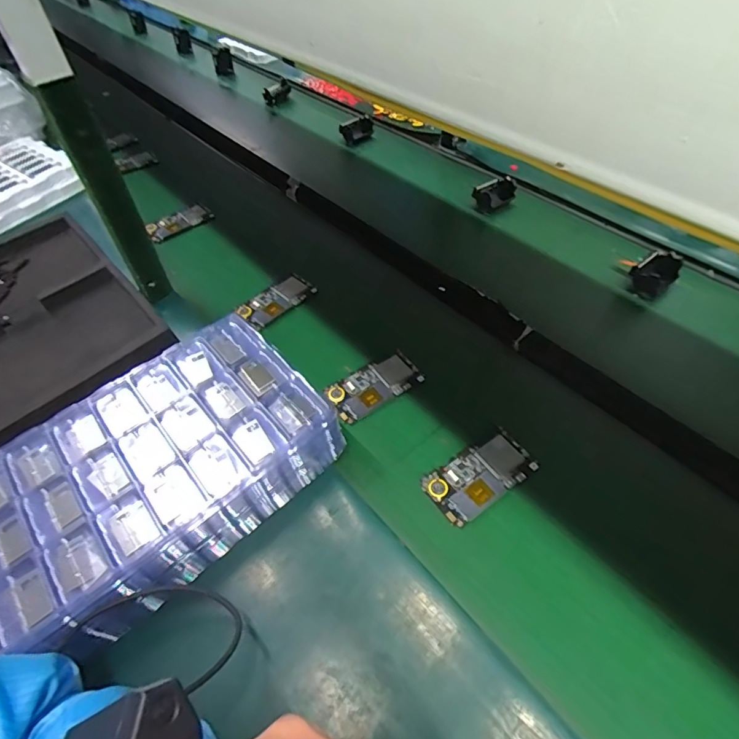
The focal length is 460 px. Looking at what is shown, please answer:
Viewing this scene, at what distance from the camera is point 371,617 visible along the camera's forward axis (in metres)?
0.439

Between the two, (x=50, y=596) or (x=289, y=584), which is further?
(x=289, y=584)

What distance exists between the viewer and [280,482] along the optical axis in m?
0.478

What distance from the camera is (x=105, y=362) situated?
2.011ft

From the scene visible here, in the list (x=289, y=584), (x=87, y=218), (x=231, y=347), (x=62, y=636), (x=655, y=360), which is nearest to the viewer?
(x=62, y=636)

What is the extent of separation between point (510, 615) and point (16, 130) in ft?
4.698

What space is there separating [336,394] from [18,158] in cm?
106.4

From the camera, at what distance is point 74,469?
46.1 cm

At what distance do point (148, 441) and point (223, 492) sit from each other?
0.375 ft

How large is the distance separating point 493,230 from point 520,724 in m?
0.741

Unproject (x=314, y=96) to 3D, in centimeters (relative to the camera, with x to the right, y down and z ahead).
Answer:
(-14.5, -72.2, 120.6)

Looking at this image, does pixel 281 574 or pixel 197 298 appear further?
pixel 197 298

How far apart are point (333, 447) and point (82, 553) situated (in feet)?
0.826

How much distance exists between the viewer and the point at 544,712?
0.378 m

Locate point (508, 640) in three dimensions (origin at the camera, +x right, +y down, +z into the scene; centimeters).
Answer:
(12.6, 24.7, 42.6)

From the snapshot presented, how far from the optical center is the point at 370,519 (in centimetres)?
48.8

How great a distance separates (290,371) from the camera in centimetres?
51.6

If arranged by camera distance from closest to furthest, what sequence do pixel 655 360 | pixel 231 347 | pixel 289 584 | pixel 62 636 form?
1. pixel 62 636
2. pixel 289 584
3. pixel 231 347
4. pixel 655 360

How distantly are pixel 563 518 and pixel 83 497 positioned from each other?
0.560 m

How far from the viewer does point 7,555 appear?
414 mm

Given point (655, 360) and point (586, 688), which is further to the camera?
point (655, 360)

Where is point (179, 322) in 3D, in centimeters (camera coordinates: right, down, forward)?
(-29.2, -7.2, 70.5)

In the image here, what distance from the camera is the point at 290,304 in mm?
716
